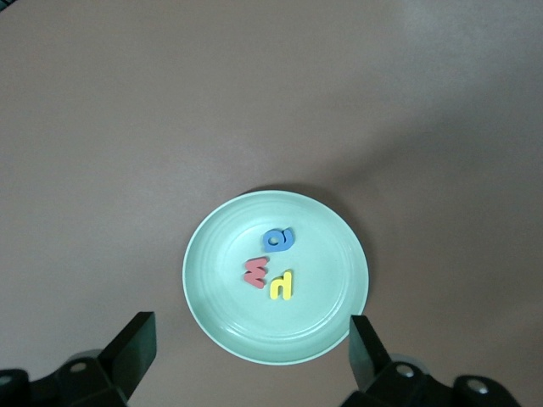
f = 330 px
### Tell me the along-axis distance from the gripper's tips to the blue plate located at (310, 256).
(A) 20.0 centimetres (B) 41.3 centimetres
A

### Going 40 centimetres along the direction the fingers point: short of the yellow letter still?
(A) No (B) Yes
A

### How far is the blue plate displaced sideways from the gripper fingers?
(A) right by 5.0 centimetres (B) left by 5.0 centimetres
A

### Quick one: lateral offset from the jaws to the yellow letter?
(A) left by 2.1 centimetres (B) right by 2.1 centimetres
B

